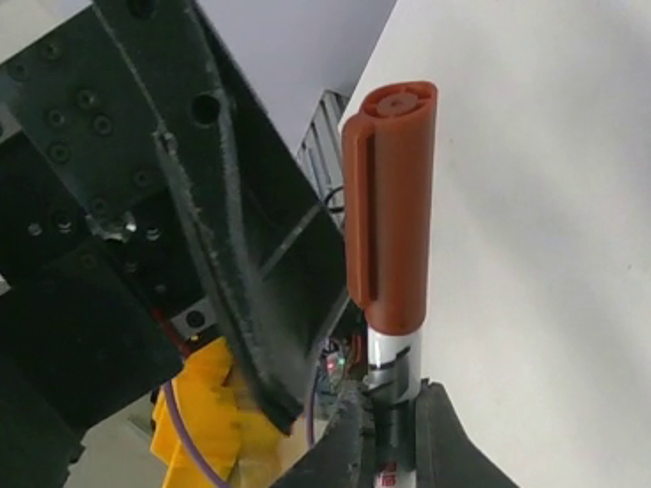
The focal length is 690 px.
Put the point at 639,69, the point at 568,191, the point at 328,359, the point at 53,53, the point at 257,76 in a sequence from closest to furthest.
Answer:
the point at 53,53 → the point at 639,69 → the point at 568,191 → the point at 328,359 → the point at 257,76

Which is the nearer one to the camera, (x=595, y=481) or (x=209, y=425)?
(x=595, y=481)

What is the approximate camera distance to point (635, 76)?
353 millimetres

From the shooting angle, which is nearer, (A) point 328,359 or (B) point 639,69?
(B) point 639,69

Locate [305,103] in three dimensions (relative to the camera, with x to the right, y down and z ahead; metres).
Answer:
(-0.021, -0.159, 0.815)

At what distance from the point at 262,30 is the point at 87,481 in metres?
2.36

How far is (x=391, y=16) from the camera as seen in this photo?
2.216 feet

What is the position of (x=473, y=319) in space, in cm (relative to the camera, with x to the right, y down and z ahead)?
(9.7, 4.9, 44.2)

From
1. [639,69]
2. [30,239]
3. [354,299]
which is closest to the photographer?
[354,299]

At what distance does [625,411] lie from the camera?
0.31 metres

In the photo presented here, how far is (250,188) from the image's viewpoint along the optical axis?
0.670ft

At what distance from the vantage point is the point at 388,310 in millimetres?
116

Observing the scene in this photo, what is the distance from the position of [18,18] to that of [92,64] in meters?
0.03

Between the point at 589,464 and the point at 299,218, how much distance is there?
213 millimetres

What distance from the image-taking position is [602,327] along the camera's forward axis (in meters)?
0.33

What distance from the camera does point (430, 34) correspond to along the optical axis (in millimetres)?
590

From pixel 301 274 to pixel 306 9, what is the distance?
599mm

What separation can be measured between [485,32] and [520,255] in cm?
18.8

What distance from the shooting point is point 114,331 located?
21.9cm

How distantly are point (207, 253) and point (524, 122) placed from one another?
1.064 ft

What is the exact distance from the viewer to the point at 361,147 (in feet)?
0.34

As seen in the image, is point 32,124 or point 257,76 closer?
point 32,124

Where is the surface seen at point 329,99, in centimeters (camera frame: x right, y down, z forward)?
(0.7, -16.1, 80.1)
